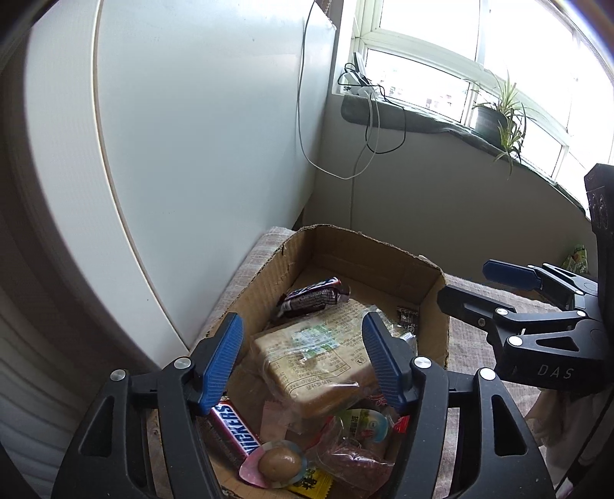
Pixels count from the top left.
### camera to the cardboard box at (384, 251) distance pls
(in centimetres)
25.5 cm

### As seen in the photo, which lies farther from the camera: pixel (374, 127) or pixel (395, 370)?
pixel (374, 127)

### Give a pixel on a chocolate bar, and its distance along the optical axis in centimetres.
(313, 298), 22.0 cm

